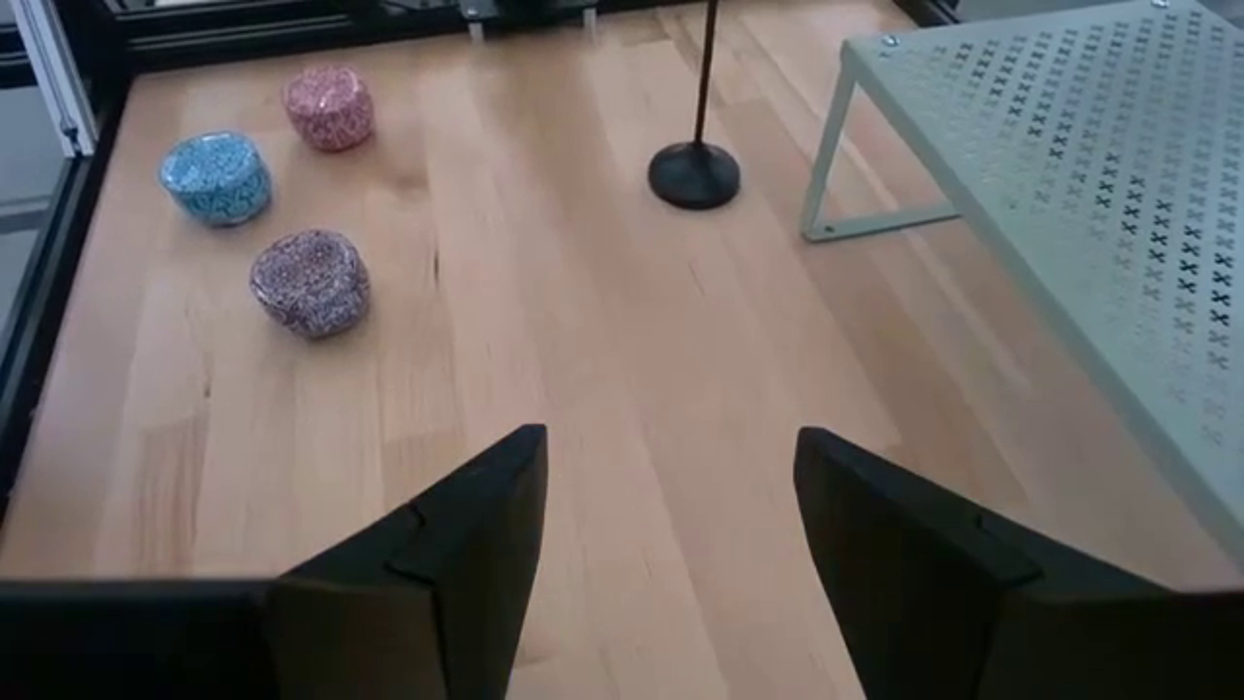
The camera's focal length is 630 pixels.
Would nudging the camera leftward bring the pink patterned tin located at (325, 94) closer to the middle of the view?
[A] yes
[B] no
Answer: [A]
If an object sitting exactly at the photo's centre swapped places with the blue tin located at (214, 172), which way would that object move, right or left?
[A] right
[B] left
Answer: [B]
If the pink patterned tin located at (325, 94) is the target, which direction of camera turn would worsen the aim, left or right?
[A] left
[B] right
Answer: [B]
